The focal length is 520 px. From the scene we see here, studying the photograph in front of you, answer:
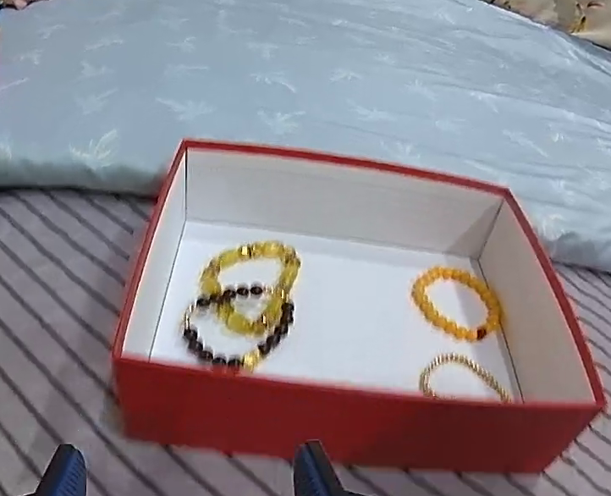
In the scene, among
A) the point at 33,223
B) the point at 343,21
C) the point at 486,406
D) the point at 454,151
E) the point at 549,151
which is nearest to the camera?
the point at 486,406

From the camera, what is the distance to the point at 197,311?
0.965ft

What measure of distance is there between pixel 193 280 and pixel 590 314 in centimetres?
30.5

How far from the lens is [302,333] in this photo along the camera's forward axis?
300mm

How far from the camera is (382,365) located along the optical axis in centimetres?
29.2

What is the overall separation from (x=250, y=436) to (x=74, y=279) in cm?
15.7

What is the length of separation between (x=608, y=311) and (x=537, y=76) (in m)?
0.534

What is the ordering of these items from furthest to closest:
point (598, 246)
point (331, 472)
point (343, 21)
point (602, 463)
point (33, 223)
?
point (343, 21) > point (598, 246) > point (33, 223) > point (602, 463) > point (331, 472)

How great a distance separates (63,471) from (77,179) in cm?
29.9

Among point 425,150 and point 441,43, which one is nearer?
point 425,150

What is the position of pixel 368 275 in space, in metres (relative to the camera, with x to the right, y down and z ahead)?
(0.043, 0.018, 0.351)

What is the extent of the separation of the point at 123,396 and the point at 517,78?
29.10 inches

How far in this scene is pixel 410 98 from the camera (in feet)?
1.751

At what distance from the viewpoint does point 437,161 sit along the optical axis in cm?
43.2

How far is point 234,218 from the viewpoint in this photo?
0.365m

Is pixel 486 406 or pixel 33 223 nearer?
pixel 486 406

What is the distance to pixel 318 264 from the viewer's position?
351 millimetres

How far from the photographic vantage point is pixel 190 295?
1.003 feet

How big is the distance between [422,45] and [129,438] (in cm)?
69.4

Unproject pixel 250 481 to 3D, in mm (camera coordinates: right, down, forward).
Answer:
(-23, 107, 222)

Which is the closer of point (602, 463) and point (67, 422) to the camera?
point (67, 422)

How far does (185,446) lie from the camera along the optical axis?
0.749ft

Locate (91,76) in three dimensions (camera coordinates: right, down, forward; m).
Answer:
(-0.197, -0.172, 0.456)
